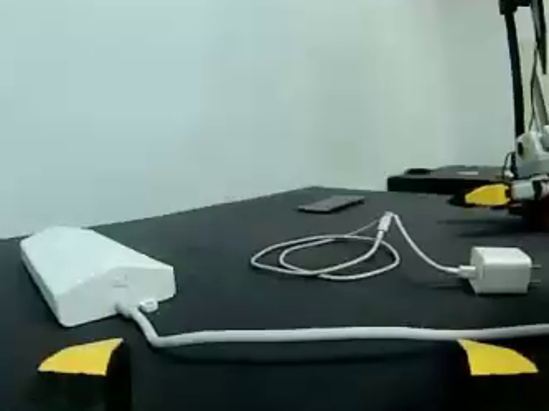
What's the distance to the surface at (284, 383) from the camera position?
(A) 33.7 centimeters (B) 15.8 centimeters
B
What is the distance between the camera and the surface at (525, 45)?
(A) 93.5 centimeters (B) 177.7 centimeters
B
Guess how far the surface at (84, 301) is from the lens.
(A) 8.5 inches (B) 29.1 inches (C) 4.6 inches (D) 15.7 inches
A
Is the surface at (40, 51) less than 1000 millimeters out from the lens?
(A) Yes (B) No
A
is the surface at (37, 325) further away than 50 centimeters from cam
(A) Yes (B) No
B
